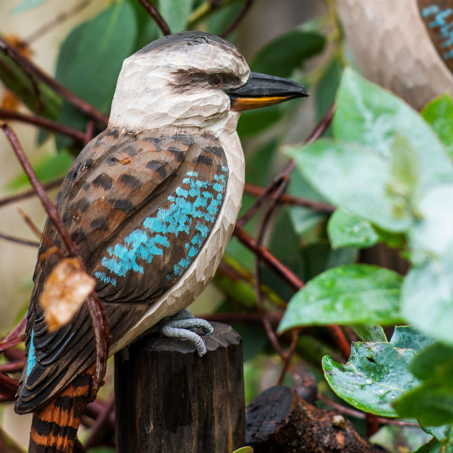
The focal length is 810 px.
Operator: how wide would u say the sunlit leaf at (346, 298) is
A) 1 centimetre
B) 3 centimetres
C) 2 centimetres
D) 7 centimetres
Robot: B) 3 centimetres
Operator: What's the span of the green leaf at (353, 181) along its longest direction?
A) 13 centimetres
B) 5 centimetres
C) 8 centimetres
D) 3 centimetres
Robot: C) 8 centimetres
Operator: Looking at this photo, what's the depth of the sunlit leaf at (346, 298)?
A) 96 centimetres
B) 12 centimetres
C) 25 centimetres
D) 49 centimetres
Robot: D) 49 centimetres
